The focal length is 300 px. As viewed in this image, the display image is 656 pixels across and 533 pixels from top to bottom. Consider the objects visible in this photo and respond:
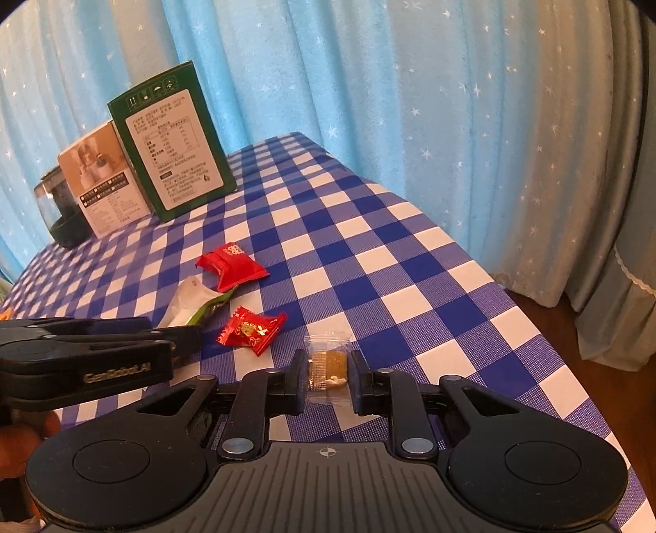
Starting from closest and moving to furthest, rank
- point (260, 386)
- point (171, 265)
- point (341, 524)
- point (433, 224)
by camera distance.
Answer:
1. point (341, 524)
2. point (260, 386)
3. point (433, 224)
4. point (171, 265)

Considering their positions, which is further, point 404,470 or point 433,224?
point 433,224

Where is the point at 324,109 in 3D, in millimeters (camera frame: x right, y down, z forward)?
(-7, -412, 641)

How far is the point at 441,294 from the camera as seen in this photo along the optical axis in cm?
21.0

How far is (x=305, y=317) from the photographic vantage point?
0.729 feet

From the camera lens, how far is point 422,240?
0.26 m

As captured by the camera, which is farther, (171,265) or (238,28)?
(238,28)

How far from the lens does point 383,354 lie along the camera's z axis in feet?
0.61

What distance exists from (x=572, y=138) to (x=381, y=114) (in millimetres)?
583

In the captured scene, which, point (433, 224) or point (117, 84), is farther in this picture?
point (117, 84)

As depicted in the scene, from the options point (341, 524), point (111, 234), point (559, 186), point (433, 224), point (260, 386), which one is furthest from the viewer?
point (559, 186)

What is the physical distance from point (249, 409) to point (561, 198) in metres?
1.06

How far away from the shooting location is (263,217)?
1.086 ft

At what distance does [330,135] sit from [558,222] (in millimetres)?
783

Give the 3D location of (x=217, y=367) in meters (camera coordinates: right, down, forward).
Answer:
(-0.078, 0.059, 0.203)

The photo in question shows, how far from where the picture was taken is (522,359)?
0.513 ft

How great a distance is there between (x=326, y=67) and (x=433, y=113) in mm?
271

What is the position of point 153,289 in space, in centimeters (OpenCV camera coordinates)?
(-18.3, 0.5, 28.8)

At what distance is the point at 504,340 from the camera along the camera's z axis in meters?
0.17

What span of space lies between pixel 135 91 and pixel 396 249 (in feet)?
1.23

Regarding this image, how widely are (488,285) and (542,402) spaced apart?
96mm

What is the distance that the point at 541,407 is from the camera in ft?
0.43

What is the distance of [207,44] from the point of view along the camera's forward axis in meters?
0.52
